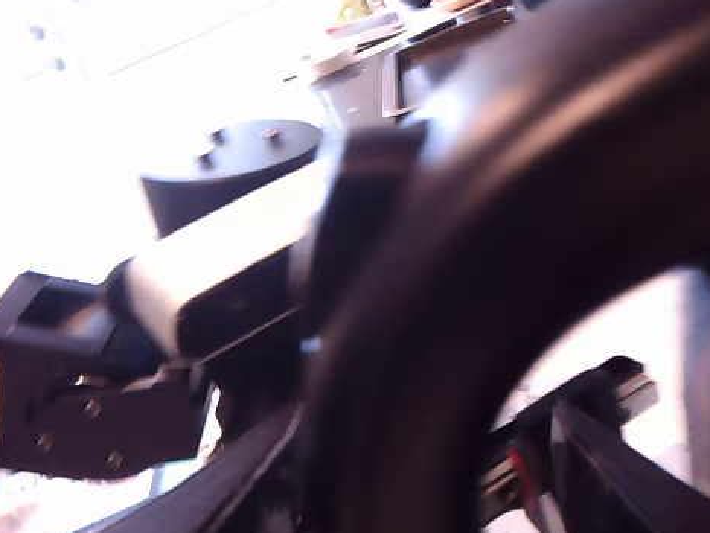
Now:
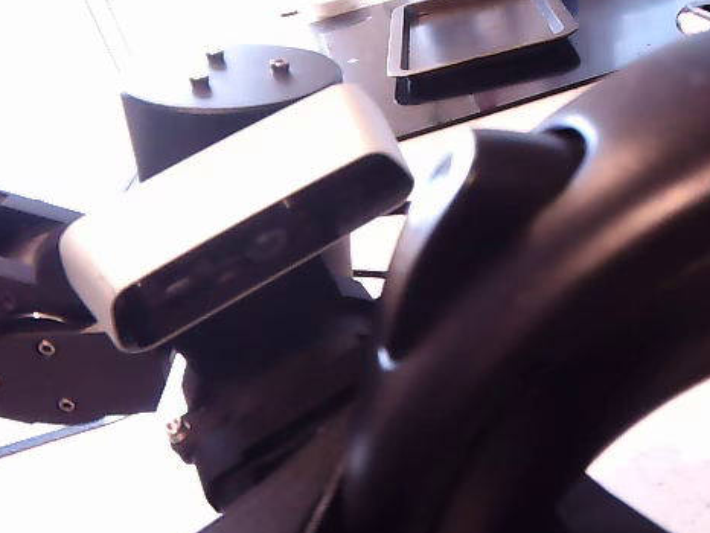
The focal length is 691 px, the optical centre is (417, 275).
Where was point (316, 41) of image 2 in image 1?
[317, 99]
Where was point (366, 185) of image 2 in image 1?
moved
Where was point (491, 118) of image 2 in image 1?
hidden
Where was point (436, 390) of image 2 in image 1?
moved
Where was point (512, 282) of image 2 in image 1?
moved
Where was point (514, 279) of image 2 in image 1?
moved
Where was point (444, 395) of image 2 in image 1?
moved
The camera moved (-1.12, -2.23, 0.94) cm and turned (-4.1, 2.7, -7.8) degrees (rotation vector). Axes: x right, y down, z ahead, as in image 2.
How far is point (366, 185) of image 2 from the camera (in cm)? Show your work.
In image 1: it moved, so can't triangulate
Depth ≈ 15.9 cm
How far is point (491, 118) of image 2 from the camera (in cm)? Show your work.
In image 1: hidden, so can't triangulate
Depth ≈ 68.2 cm
